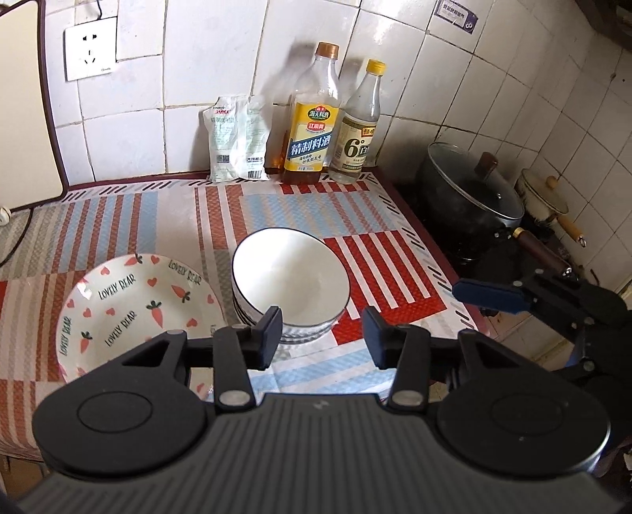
Between the point at 360,147 and the point at 211,11, the one more in the foreground is the point at 211,11.
Comparing the point at 197,313 and the point at 124,242, the more distant object is the point at 124,242.
The point at 211,11 and the point at 360,147 sit about 36 centimetres from each other.
In the real scene, the point at 496,176 and the point at 124,242 are separated by 71 centimetres, point to point.
Measured from the camera, the point at 531,241 is 41 centimetres away.
